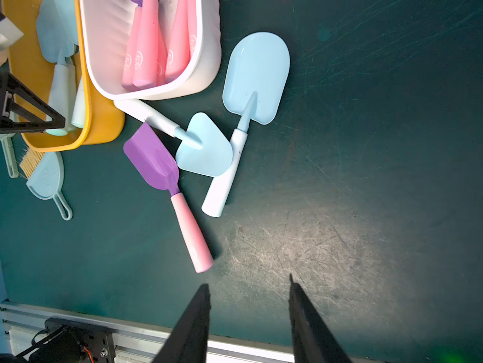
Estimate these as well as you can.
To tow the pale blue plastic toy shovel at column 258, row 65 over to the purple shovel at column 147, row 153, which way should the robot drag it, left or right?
left
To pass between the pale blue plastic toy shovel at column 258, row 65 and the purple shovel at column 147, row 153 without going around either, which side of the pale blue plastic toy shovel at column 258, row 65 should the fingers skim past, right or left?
left
